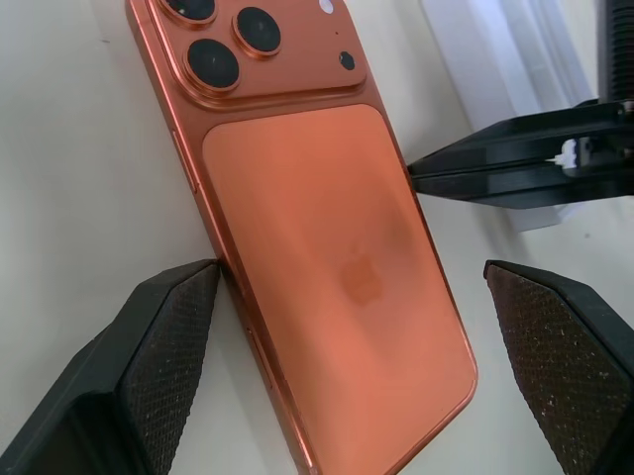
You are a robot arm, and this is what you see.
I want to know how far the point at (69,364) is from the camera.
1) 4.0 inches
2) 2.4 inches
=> 2)
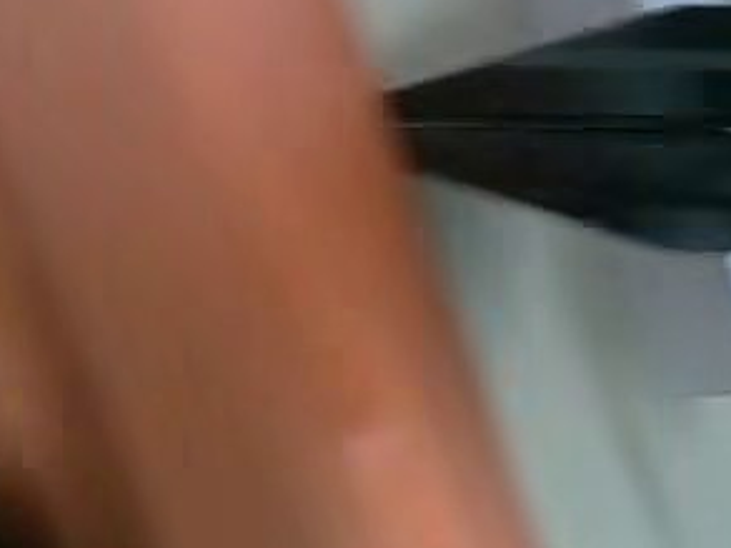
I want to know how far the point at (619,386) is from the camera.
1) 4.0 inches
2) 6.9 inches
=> 2)
